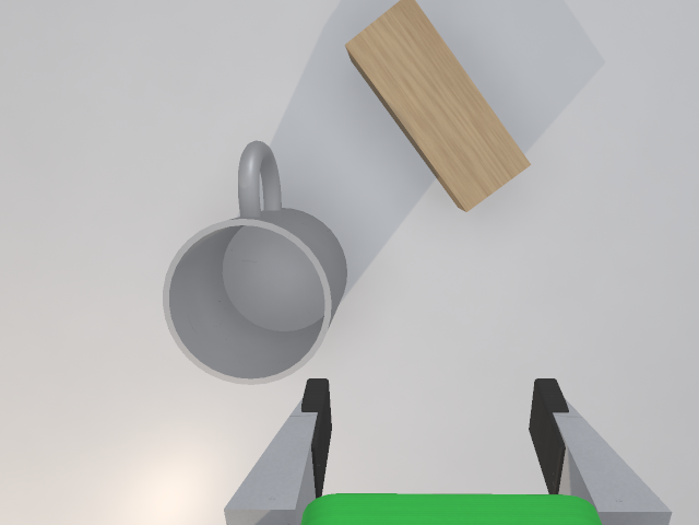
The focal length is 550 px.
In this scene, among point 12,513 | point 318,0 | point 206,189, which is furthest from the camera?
point 12,513

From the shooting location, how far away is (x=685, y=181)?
1.033ft

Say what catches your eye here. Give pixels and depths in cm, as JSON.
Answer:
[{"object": "block", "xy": [436, 104], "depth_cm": 28.0}, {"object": "mug", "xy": [255, 283], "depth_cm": 34.2}]

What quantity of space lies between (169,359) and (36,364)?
86 mm

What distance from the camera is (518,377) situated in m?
0.34

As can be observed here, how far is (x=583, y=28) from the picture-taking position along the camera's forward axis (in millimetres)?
307

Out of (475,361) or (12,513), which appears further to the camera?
(12,513)

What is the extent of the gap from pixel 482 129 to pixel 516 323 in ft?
0.41

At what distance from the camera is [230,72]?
1.074ft

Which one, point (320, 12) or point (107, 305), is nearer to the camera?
point (320, 12)

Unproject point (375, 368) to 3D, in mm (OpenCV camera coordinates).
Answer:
(16, 66, 348)

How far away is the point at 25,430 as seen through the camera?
0.37 m

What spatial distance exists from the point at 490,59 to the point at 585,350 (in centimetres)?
18.4

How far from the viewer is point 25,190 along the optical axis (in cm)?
34.9

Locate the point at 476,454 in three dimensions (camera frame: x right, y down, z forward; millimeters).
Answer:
(82, 123, 352)

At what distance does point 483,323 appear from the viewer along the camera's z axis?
0.34m

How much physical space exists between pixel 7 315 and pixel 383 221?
244 millimetres

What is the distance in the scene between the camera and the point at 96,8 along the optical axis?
1.077 feet
